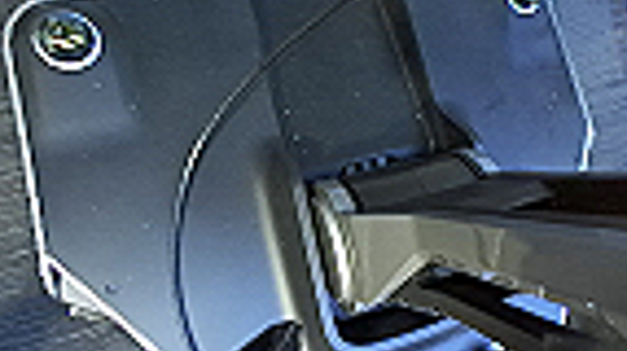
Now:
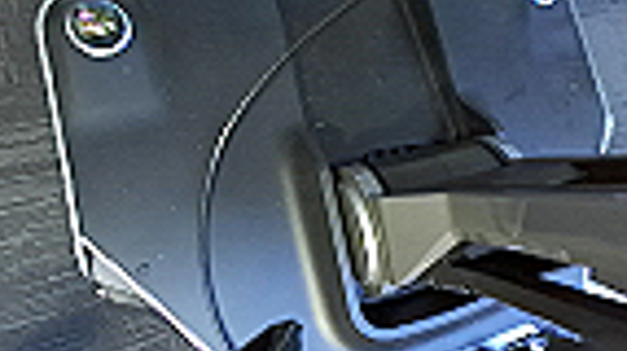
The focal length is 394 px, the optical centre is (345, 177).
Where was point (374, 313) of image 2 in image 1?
[348, 330]
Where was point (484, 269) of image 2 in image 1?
[449, 291]
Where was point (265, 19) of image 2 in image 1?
[240, 31]
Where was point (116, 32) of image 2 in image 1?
[85, 46]
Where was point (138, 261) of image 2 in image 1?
[106, 281]
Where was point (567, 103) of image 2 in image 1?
[547, 112]
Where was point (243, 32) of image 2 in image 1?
[217, 44]
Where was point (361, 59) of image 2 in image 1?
[340, 69]
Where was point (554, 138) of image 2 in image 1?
[534, 148]
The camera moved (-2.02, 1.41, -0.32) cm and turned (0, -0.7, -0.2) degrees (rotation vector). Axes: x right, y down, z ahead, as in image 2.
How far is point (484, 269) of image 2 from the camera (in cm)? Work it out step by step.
Same point in image 1: (449, 291)
Lens distortion: small
Corrected for the turn = (449, 291) rotated by (0, 0.7, 0.2) degrees = (454, 292)
Disparity in x = 454 - 484 = -30 px
Pixels from centre = 454 - 345 = 109 px
Depth = (focal length * move right - pixels from centre * move ahead) / disparity = (394 * (-2.02) - 109 * (-0.32)) / (-30) = (-795.88 - (-34.88)) / (-30) = -761 / (-30) = 25.4 cm
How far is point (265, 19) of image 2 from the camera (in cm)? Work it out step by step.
Same point in image 1: (240, 31)
Lens distortion: small
Corrected for the turn = (240, 31) rotated by (0, 0.7, 0.2) degrees = (246, 31)
Disparity in x = 246 - 265 = -19 px
Pixels from centre = 246 - 345 = -99 px
Depth = (focal length * move right - pixels from centre * move ahead) / disparity = (394 * (-2.02) - (-99) * (-0.32)) / (-19) = (-795.88 - 31.68) / (-19) = -827.56 / (-19) = 43.6 cm
